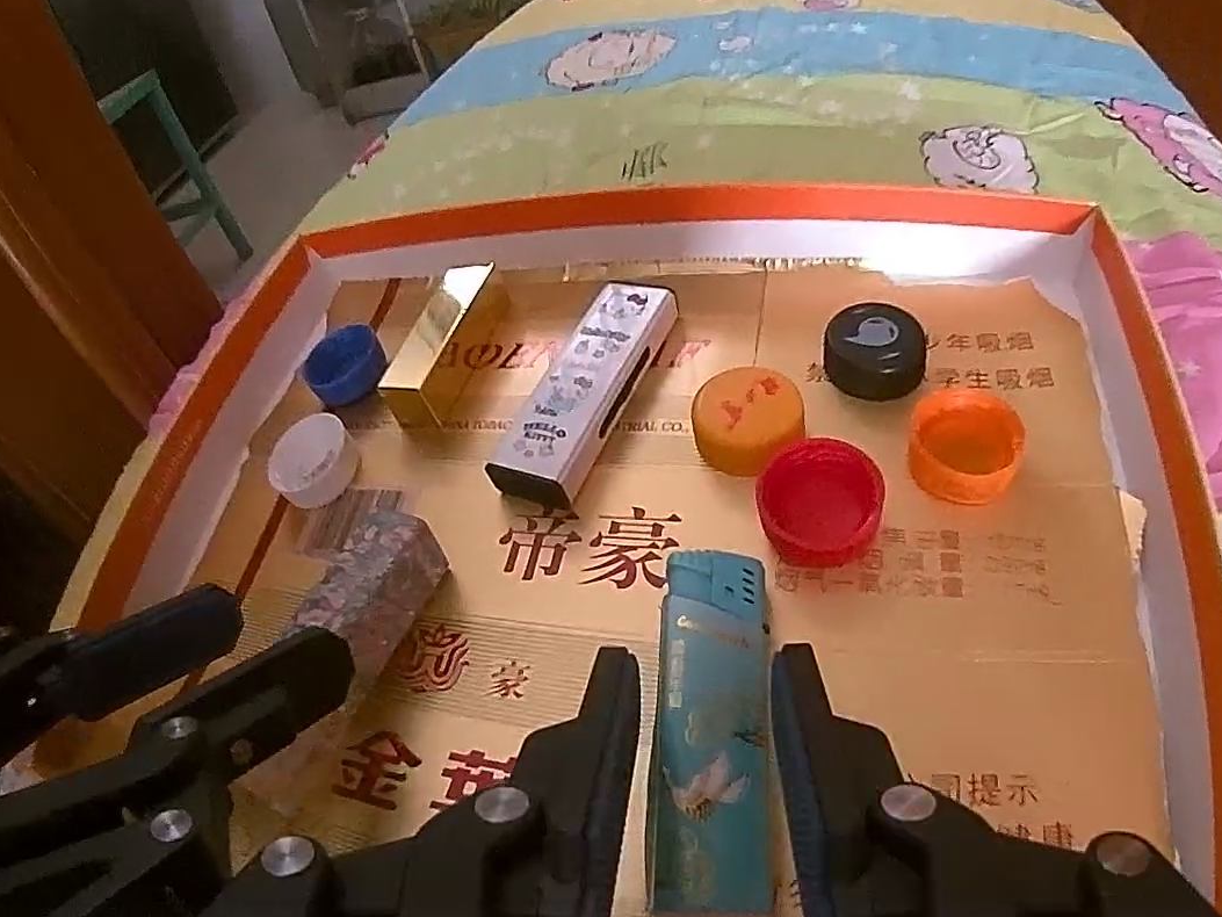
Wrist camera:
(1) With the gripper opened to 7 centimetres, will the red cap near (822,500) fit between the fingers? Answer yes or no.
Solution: yes
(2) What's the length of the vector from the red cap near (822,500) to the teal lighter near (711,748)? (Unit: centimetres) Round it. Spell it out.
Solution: seven centimetres
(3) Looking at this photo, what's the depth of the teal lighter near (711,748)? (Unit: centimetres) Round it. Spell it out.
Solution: thirteen centimetres
